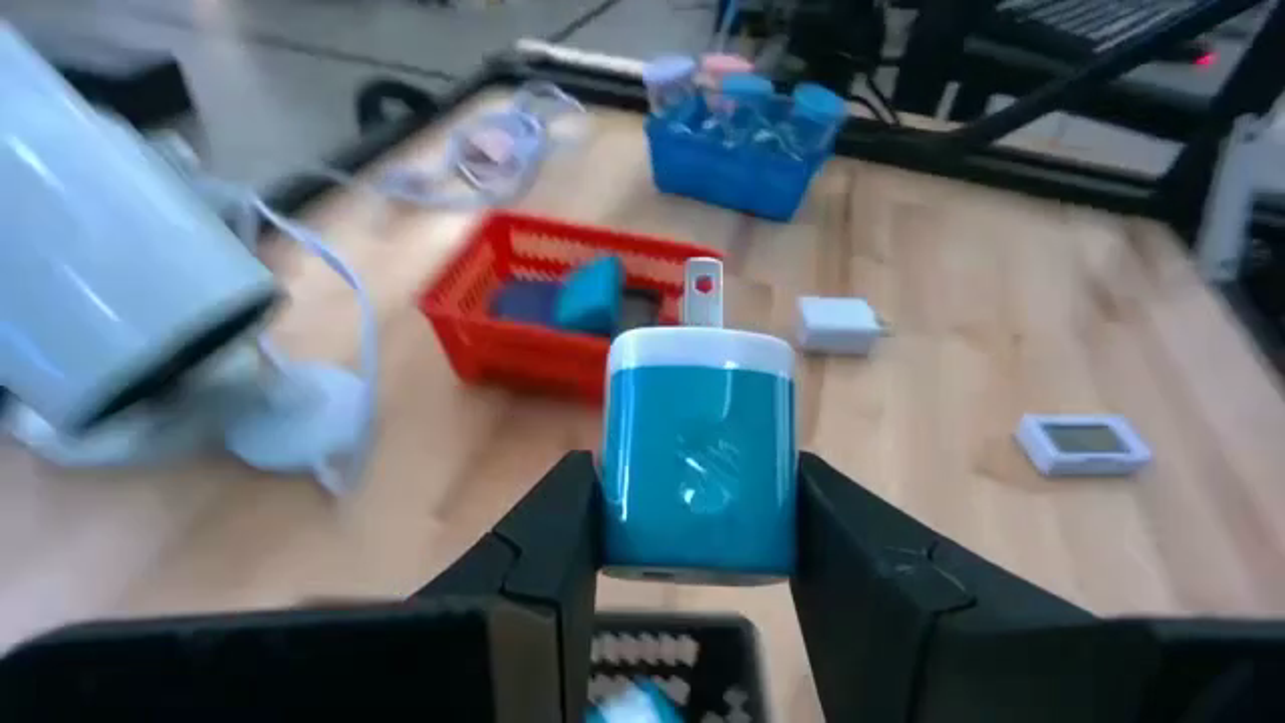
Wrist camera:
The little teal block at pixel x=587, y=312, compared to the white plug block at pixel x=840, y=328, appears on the left side in the image.
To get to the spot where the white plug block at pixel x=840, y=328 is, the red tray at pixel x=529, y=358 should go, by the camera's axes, 188 mm to the right, 20 mm up and 70 mm forward.
